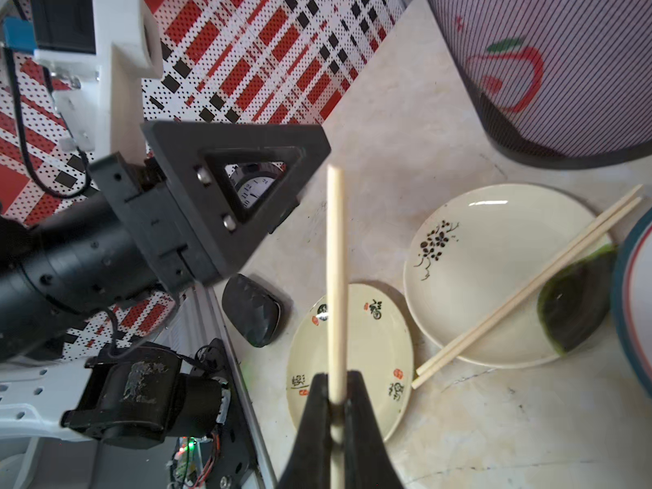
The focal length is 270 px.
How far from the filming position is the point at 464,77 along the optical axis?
24.7cm

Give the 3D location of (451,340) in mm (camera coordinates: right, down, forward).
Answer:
(105, 74, 224)

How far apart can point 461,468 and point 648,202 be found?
0.225 metres

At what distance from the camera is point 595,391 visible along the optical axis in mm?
168

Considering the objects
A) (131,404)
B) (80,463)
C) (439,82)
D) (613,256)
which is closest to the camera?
(613,256)

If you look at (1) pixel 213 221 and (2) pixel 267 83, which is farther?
(2) pixel 267 83

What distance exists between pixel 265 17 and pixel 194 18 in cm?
12.5

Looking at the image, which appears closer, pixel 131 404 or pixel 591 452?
pixel 591 452

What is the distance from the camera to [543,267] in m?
0.200

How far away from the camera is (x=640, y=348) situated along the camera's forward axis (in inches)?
5.95

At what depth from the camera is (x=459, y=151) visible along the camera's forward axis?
0.320 metres

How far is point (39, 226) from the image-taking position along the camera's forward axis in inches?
6.02

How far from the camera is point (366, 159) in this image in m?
0.430

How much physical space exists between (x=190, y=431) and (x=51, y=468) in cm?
34.1

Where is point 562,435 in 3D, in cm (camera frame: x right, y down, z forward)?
(15.0, 11.3, 16.9)

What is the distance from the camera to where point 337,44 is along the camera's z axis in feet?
1.928

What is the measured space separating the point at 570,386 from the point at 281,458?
0.264m
